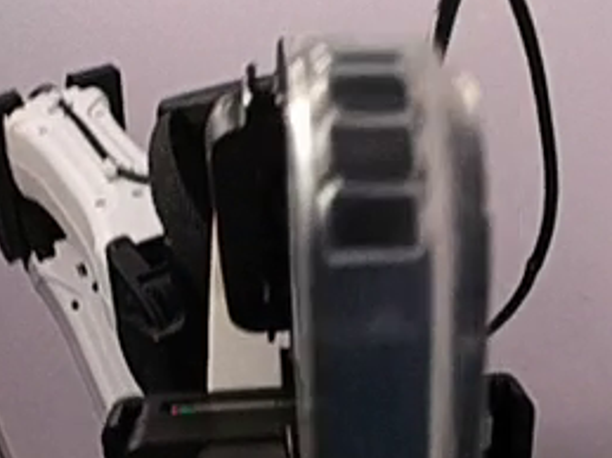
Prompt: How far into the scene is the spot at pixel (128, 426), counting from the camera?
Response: 179 millimeters

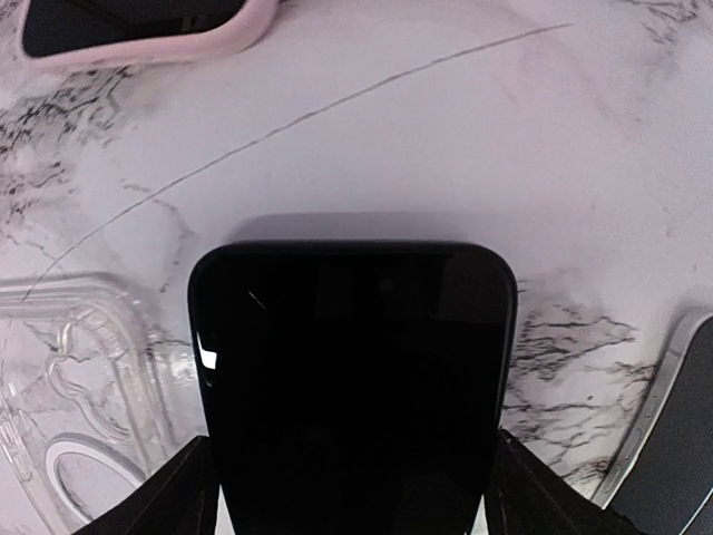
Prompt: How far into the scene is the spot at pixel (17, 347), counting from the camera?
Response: 93 millimeters

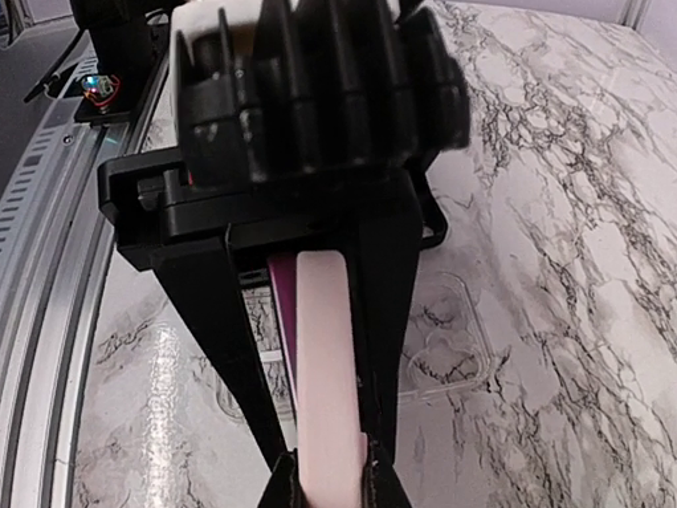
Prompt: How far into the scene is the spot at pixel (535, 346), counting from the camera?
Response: 260 millimeters

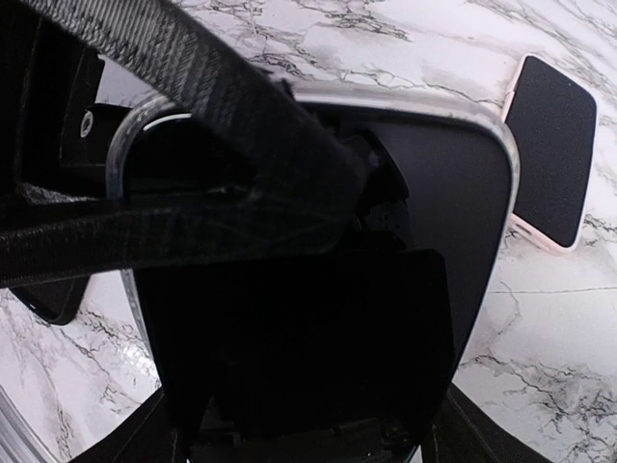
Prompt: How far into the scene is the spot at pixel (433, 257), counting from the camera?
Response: 65 millimeters

